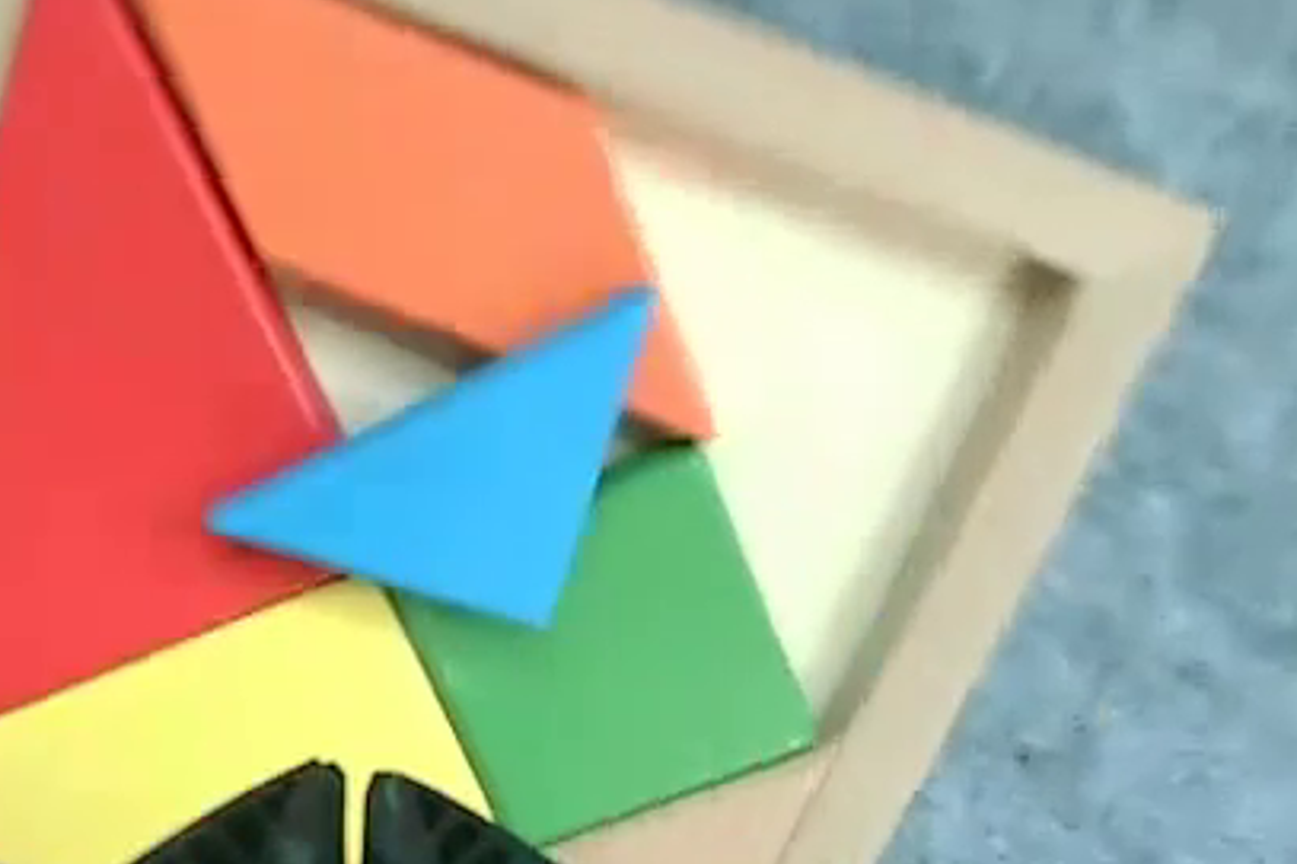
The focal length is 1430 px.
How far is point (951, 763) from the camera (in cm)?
16.2
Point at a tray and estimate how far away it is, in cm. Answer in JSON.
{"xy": [1126, 310], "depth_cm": 13.9}
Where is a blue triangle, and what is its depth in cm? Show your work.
Location: (454, 473)
Endpoints: (425, 399), (543, 626)
Apparent span = sqrt((543 - 425)^2 + (626 - 399)^2) = 256 px
Actual span: about 2.6 cm
Distance from the camera = focal length * actual span / apparent span = 1430 * 2.6 / 256 = 14.5 cm
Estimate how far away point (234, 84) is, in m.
0.135
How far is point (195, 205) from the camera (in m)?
0.136
